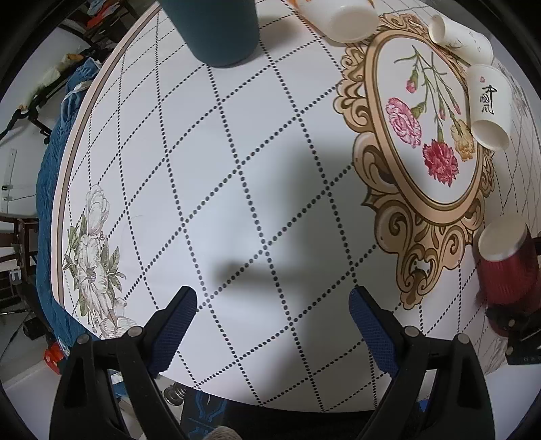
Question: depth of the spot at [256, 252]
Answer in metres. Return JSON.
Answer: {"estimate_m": 0.149}

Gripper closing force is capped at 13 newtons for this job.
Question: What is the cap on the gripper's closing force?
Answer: 13 newtons

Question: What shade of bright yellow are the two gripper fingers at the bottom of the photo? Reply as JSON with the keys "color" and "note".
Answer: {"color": "black", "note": "The gripper fingers are black, not bright yellow."}

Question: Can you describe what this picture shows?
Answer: A black gripper reaches over a table decorated with diamond lines and flowers, with several cups near the far and right edges.

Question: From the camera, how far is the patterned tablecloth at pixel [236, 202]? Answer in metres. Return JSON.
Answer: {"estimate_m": 0.149}

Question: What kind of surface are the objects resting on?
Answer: A table with a patterned covering

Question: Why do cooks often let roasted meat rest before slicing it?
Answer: Resting helps the meat hold on to more of its juices when it is cut.

